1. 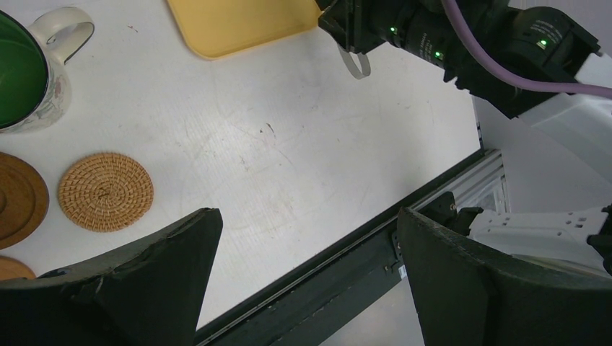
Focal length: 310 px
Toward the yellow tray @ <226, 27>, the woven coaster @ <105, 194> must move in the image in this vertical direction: up.
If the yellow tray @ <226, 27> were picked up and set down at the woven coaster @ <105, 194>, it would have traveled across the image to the left.
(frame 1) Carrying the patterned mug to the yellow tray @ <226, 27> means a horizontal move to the right in the frame.
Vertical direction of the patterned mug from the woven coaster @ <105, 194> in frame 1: up
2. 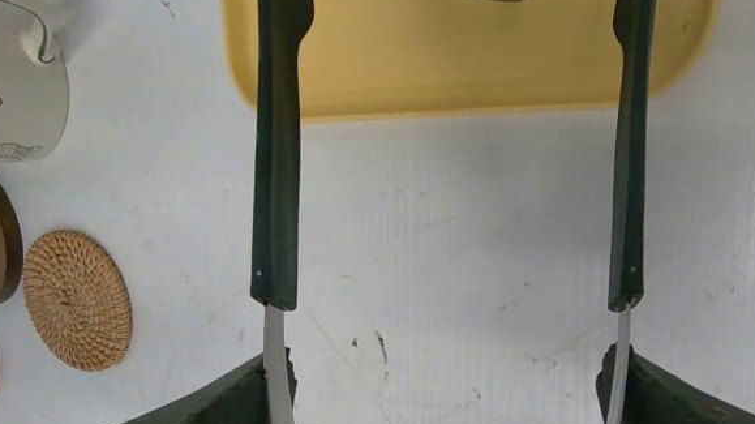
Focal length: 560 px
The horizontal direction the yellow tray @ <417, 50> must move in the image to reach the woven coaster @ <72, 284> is left.
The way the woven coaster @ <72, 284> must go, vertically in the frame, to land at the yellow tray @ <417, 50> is up.
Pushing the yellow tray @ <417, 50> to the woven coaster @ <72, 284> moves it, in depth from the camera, farther
